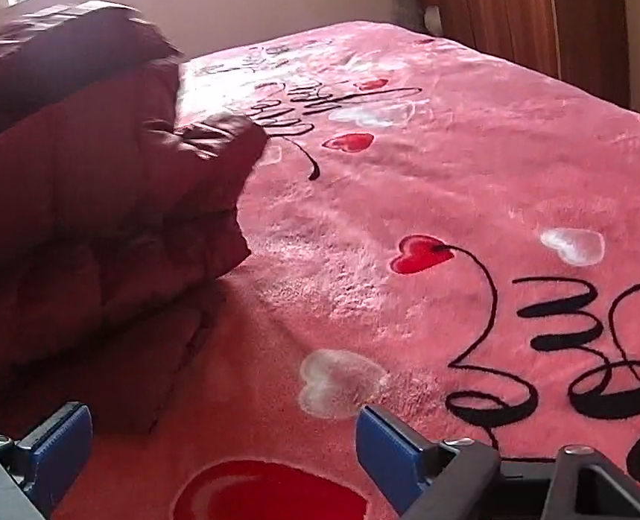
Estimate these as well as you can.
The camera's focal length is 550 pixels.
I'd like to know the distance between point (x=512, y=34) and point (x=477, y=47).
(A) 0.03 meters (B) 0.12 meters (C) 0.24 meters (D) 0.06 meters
(C) 0.24 meters
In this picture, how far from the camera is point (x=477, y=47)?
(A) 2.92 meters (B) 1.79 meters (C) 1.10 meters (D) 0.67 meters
(B) 1.79 meters
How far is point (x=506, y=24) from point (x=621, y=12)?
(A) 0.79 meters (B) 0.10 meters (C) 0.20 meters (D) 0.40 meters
(D) 0.40 meters
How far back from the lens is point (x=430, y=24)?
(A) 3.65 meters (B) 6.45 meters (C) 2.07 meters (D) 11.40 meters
(C) 2.07 meters
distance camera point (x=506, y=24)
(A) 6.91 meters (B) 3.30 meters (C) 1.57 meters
(C) 1.57 meters
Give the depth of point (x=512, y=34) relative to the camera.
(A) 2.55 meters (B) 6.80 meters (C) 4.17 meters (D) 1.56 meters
(D) 1.56 meters
